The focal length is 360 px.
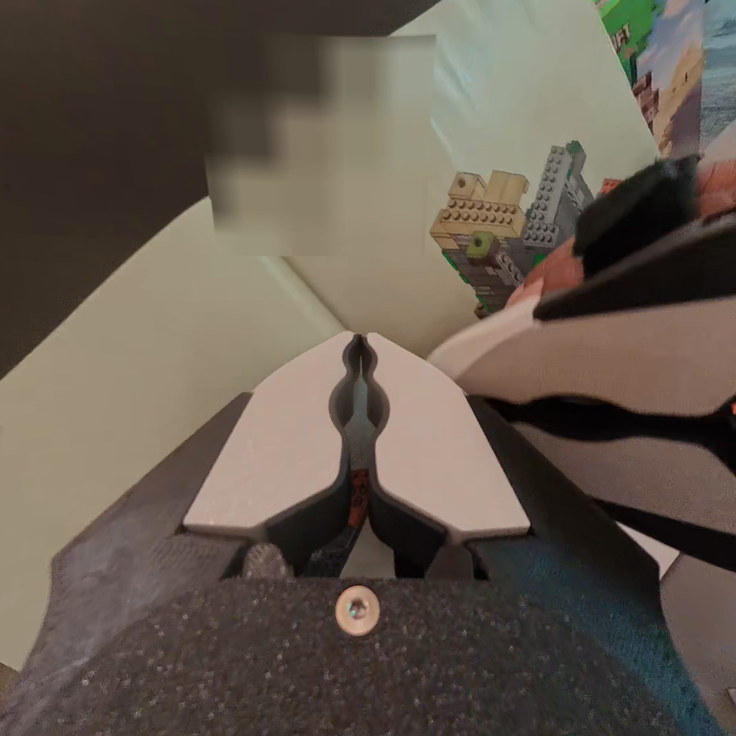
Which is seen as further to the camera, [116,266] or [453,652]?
[116,266]

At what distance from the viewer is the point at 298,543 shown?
0.227 feet

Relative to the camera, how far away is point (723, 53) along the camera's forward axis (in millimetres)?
1670

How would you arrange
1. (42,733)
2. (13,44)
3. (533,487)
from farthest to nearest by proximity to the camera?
(13,44) > (533,487) > (42,733)

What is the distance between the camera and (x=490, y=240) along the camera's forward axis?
151 mm

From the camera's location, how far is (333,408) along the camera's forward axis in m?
0.091

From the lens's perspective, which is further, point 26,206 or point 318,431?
point 26,206

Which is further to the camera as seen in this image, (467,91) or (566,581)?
(467,91)

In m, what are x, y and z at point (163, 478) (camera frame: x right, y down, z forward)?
(-0.040, 0.022, 0.071)

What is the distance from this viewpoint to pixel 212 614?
49mm

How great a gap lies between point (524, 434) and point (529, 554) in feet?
0.172

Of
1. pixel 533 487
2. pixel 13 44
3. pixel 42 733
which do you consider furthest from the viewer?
pixel 13 44

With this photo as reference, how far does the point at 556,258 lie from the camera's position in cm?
11.4

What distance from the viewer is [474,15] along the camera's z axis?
0.145 m

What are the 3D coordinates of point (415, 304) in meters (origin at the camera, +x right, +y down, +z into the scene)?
(0.020, -0.026, 0.150)

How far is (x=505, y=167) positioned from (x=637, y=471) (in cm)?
12.7

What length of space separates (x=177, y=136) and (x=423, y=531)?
0.149 metres

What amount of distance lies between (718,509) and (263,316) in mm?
140

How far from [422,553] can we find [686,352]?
0.068 m

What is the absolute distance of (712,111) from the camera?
4.879 feet

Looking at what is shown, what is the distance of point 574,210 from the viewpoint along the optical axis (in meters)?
0.167

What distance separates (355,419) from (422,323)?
49mm

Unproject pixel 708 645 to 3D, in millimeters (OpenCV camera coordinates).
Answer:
(216, 176, 234)
